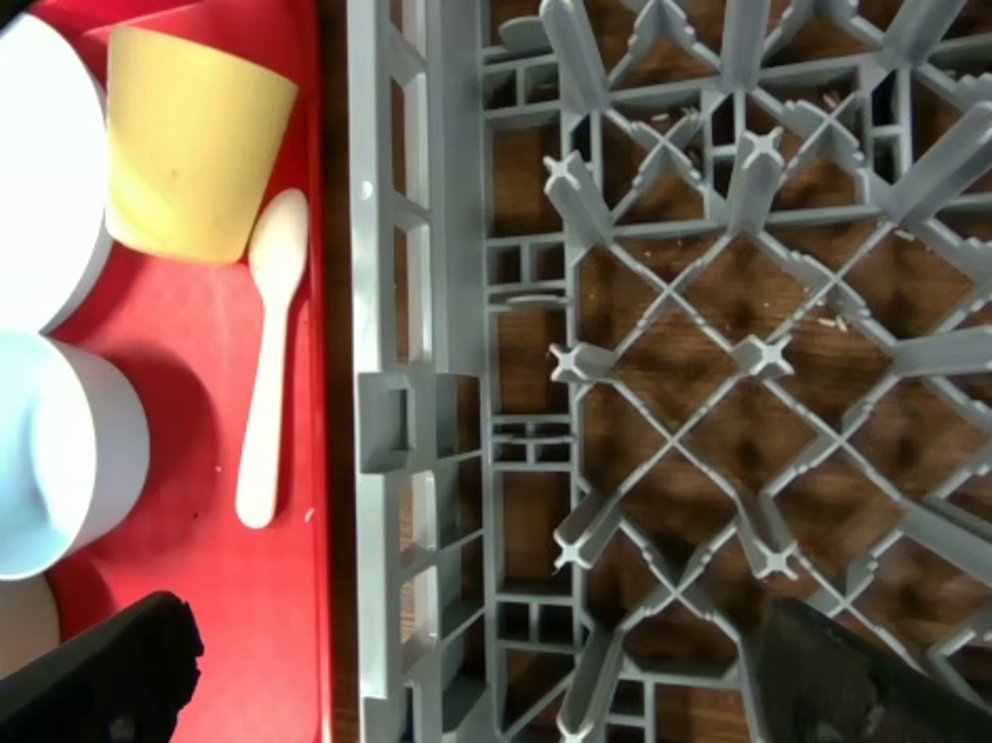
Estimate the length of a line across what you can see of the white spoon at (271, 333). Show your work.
Real span ≈ 15.7 cm
Edges: (258, 527), (282, 191)
Span in the image = √((282 − 258)² + (527 − 191)²) = 337 px
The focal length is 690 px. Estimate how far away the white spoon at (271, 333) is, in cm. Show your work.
Distance = focal length × real span / span in the image = 690 × 15.7 / 337 = 32.1 cm
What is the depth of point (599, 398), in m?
0.271
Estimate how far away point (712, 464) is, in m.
0.260
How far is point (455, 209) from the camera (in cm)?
25.3
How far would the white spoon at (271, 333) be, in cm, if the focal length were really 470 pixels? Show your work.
Distance = focal length × real span / span in the image = 470 × 15.7 / 337 = 21.9 cm
